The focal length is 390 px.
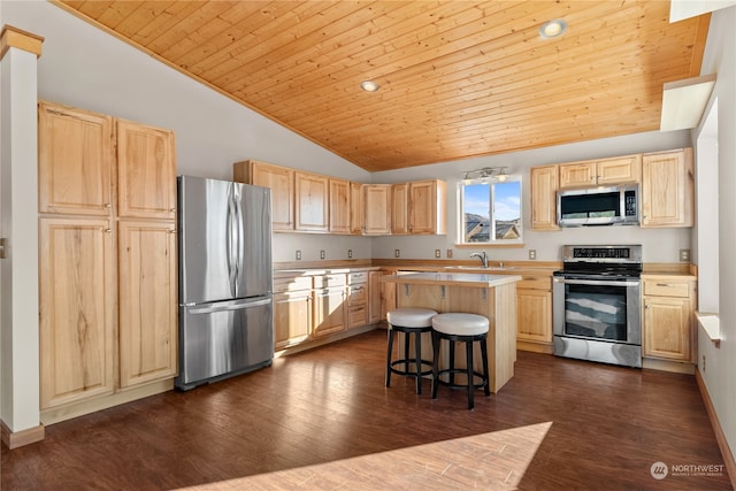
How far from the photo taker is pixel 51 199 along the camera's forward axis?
2713 millimetres

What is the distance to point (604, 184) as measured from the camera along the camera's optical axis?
4395 millimetres

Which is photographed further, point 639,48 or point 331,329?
point 331,329

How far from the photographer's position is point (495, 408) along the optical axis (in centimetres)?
299

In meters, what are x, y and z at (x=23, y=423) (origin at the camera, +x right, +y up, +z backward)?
(-2.23, -1.15, -2.52)

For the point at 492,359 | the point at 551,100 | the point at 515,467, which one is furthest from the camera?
the point at 551,100

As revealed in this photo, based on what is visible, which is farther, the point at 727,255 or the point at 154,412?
the point at 154,412

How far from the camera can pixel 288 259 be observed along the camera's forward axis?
5203 millimetres

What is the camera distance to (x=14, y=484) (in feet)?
6.88

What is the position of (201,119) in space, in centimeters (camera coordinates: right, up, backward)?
(-186, 142, -437)

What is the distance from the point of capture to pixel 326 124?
5125 mm

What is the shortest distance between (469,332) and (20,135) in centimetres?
334

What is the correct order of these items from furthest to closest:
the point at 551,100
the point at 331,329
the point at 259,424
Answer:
the point at 331,329
the point at 551,100
the point at 259,424

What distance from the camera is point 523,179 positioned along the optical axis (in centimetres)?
523

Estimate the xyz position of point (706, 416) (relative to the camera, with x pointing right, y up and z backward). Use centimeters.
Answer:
(246, -125, -284)

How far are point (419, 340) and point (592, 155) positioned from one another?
3303 millimetres

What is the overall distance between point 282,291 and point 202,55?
2569mm

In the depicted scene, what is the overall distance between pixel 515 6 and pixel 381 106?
6.28 feet

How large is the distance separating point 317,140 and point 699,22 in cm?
422

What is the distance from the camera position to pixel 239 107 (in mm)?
4762

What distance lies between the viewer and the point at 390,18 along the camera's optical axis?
3098 mm

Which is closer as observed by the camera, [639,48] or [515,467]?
[515,467]

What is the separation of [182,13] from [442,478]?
3944 millimetres
